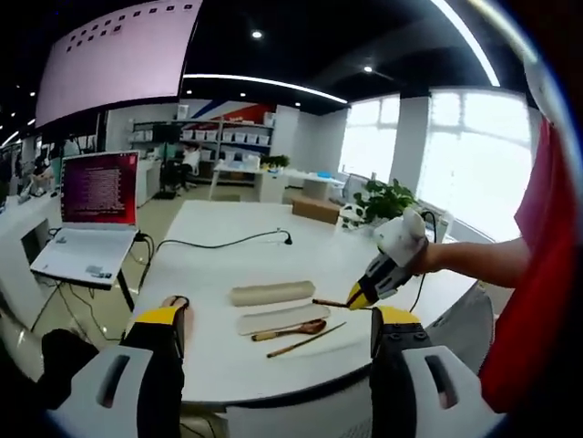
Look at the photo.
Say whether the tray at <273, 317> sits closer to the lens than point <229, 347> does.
No
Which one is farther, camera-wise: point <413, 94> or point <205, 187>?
Point <205, 187>
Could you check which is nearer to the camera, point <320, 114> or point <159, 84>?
Point <159, 84>
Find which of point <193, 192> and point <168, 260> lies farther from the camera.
Point <193, 192>
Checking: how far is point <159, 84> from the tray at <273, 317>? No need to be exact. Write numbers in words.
Sixty-six centimetres
